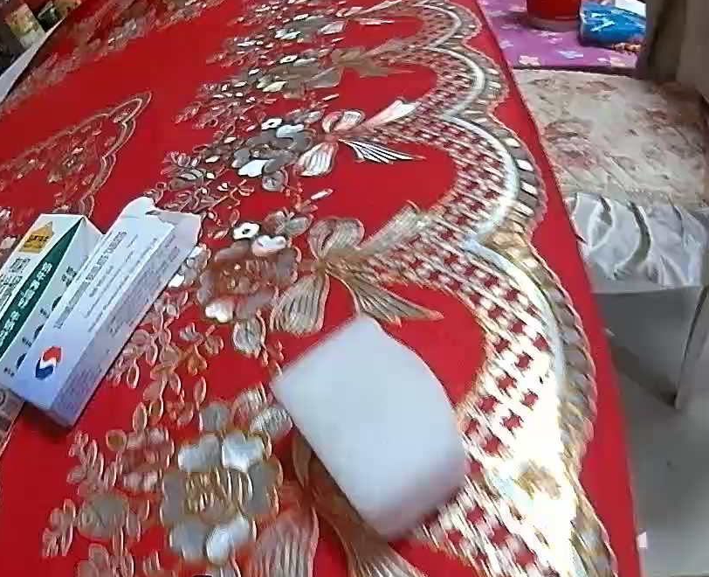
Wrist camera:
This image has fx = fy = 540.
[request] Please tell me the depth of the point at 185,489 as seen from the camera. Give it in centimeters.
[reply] approx. 18.2 centimeters
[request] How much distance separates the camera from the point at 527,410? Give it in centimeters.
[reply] approx. 16.9 centimeters
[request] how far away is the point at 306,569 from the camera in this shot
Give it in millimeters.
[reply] approx. 152 millimeters
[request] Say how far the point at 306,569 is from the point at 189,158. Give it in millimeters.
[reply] approx. 270 millimeters
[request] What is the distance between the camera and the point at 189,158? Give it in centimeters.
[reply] approx. 33.5 centimeters
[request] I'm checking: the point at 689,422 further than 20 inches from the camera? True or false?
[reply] true
